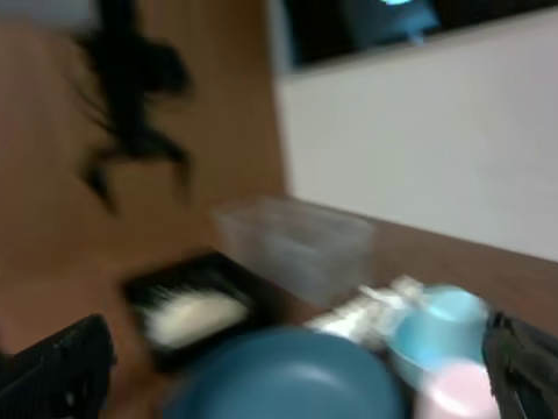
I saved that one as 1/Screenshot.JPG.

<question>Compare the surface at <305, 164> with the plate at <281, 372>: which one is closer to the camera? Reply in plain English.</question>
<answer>The plate at <281, 372>, I think.</answer>
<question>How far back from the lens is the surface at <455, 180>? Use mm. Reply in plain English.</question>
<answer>Approximately 687 mm.</answer>
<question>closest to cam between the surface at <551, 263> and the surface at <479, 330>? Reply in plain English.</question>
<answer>That's the surface at <479, 330>.</answer>
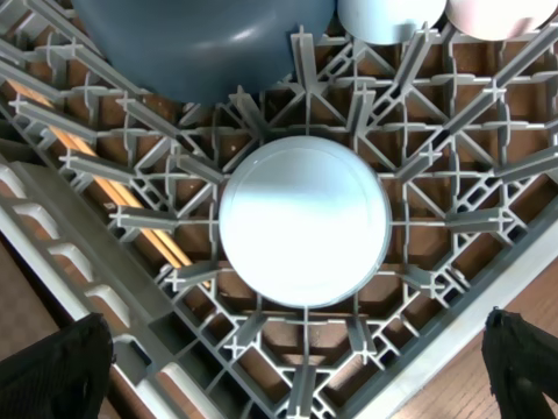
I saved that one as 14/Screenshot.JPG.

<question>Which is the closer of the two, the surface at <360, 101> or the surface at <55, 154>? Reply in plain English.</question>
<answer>I'd say the surface at <360, 101>.</answer>
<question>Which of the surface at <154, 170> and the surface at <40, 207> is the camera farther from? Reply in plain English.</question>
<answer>That would be the surface at <154, 170>.</answer>
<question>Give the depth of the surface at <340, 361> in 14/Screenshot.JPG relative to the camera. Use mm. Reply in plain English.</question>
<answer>Its depth is about 293 mm.</answer>
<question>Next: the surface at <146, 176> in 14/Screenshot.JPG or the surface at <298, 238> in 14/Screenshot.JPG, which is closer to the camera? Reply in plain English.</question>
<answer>Pretty sure it's the surface at <298, 238> in 14/Screenshot.JPG.</answer>
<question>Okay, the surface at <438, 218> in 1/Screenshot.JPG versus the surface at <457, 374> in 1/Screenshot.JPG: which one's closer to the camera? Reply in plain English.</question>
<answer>The surface at <457, 374> in 1/Screenshot.JPG is closer.</answer>
